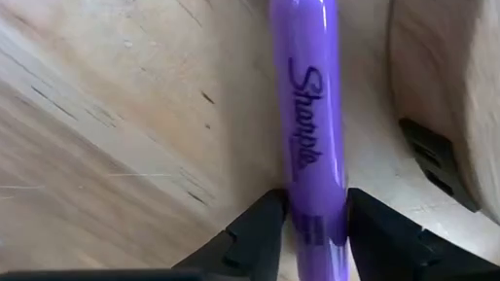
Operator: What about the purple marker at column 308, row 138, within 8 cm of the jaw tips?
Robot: yes
